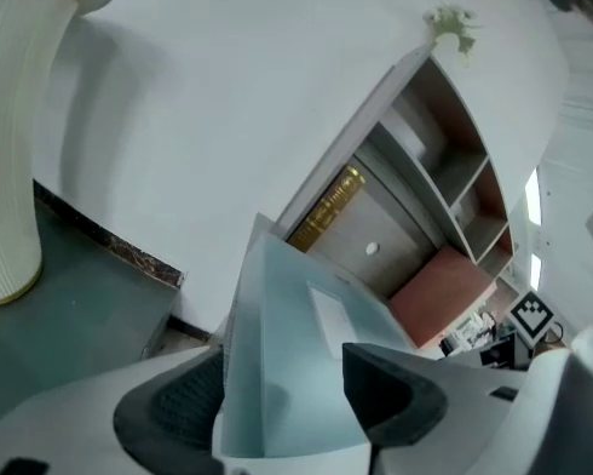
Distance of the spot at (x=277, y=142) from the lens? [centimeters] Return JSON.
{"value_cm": 44.0}
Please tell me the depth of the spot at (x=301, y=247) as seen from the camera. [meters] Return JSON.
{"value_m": 0.385}
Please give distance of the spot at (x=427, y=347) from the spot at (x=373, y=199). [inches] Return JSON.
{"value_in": 20.4}
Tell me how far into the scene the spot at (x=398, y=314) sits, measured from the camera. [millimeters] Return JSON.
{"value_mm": 619}
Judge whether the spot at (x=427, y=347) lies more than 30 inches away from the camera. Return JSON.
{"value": false}
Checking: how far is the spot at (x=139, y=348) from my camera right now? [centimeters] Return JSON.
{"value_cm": 34.3}
